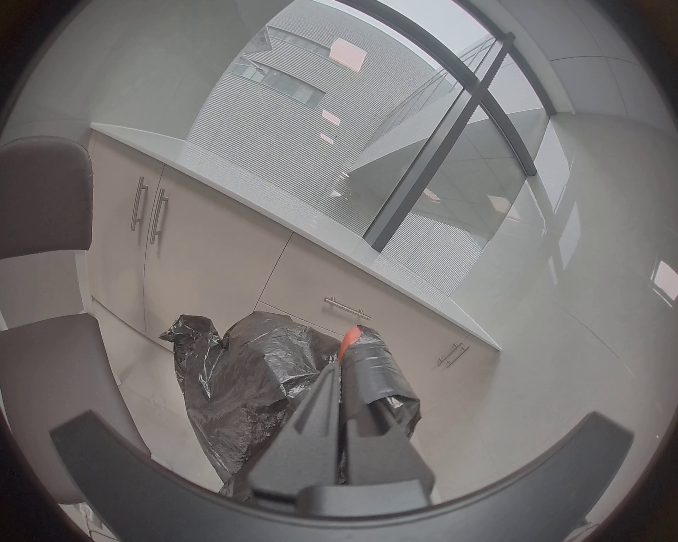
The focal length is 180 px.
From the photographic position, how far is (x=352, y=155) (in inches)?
36.61

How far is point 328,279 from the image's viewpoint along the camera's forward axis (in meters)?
0.477

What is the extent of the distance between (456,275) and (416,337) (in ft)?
2.822

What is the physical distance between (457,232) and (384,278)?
0.993 metres

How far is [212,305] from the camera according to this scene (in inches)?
18.50

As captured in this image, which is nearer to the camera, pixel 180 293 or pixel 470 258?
pixel 180 293

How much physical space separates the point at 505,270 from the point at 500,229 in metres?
0.353

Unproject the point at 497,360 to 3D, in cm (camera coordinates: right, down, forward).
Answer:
(90.0, 50.8, 76.4)

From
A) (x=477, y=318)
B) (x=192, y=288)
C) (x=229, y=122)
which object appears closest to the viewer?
(x=192, y=288)

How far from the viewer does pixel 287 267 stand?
17.70 inches

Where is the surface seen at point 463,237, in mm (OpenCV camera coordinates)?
(885, -239, 1137)

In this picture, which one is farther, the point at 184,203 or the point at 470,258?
the point at 470,258

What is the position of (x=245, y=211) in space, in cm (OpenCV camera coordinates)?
(-21.5, -13.5, 38.0)

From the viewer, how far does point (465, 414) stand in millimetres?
745

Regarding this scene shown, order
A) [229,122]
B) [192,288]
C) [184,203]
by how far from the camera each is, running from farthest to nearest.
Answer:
1. [229,122]
2. [192,288]
3. [184,203]

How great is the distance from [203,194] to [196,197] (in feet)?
0.077

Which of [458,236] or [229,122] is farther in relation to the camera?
[458,236]

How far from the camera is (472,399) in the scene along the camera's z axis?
0.763 metres

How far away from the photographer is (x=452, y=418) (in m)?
0.798

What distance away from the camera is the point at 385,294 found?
1.697ft

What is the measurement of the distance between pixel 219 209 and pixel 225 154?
0.705 metres

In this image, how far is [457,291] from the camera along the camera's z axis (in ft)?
4.109

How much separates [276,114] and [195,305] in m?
0.992
